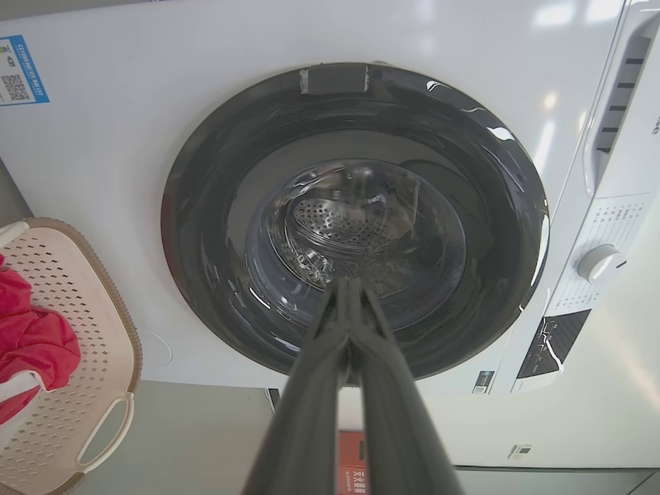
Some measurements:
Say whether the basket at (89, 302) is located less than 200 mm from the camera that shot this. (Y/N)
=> N
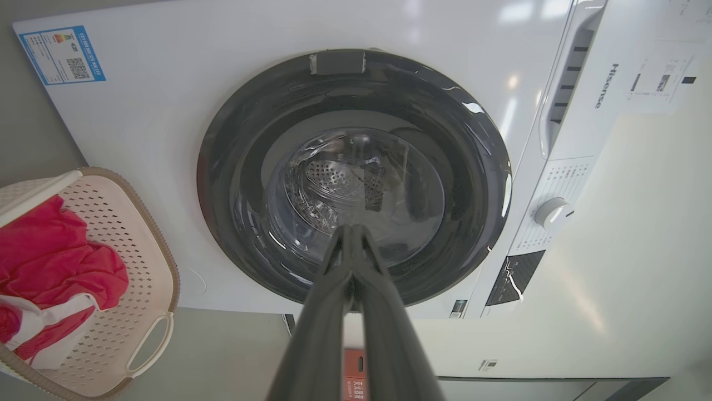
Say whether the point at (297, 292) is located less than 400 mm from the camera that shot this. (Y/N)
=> N
